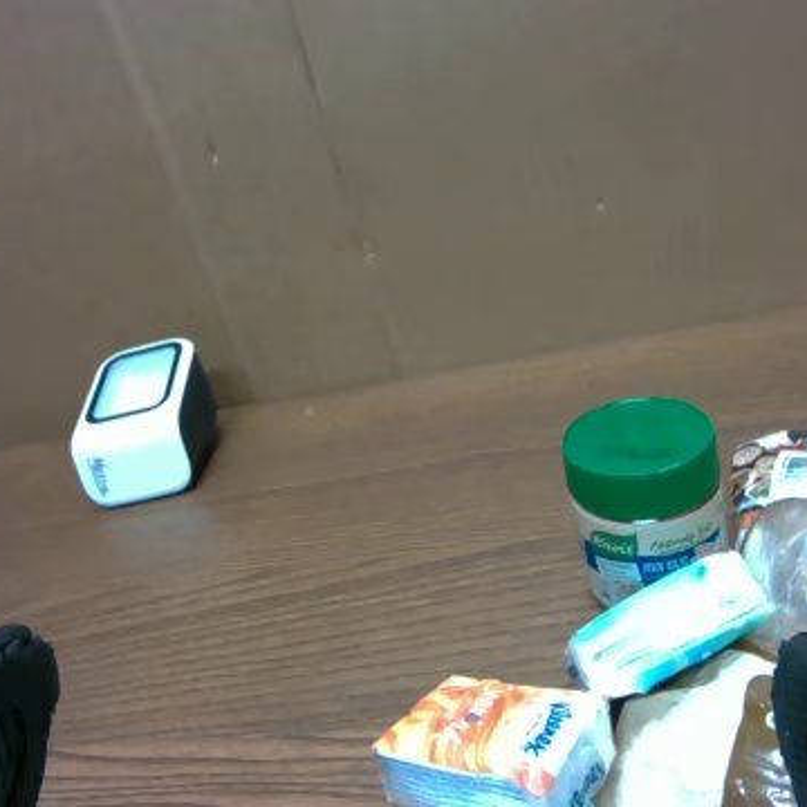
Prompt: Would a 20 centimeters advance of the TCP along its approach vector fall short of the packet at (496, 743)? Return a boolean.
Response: False

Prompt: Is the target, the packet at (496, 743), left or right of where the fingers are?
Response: Easy: right.

